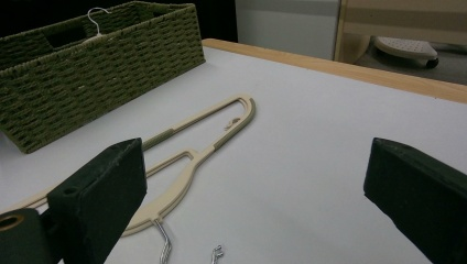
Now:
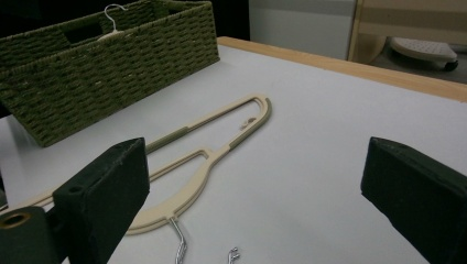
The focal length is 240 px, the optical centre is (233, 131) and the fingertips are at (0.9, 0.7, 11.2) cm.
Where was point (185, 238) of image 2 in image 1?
[169, 239]
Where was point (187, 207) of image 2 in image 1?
[172, 208]
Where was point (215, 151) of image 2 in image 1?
[200, 152]
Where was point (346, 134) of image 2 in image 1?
[330, 133]
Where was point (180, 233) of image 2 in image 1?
[164, 234]
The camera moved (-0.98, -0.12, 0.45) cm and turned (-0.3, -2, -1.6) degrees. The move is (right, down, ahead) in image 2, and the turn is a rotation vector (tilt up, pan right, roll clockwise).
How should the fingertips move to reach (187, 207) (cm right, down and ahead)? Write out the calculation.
Match in image 1: (172, 208)
Lens distortion: small
With the camera's turn undone = (172, 208) rotated by (0.3, 2, 1.6) degrees = (179, 204)
Disparity in x = 179 - 187 = -8 px, too small to triangulate
Depth ≈ 24.9 cm
Right of the camera = (x - centre x) × depth / focal length = (187 - 233) × 24.9 / 240 = -4.8 cm
Down from the camera = (y - centre y) × depth / focal length = (207 - 131) × 24.9 / 240 = 7.9 cm
From the fingertips = (right, down, depth) - fingertips = (-4.8, 7.9, 24.9) - (0.9, 0.7, 11.2) = (-5.7, 7.2, 13.7) cm
Would closing now pinch that exact spot? no
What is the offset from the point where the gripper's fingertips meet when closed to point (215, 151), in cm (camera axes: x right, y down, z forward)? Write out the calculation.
Match in image 1: (200, 152)
Lens distortion: small
With the camera's turn undone = (200, 152) rotated by (0.3, 2, 1.6) degrees = (208, 150)
Disparity in x = 208 - 215 = -7 px, too small to triangulate
Depth ≈ 31.0 cm
Right of the camera = (x - centre x) × depth / focal length = (215 - 233) × 31.0 / 240 = -2.3 cm
Down from the camera = (y - centre y) × depth / focal length = (151 - 131) × 31.0 / 240 = 2.6 cm
From the fingertips = (right, down, depth) - fingertips = (-2.3, 2.6, 31.0) - (0.9, 0.7, 11.2) = (-3.2, 1.9, 19.8) cm
Would closing now pinch that exact spot? no
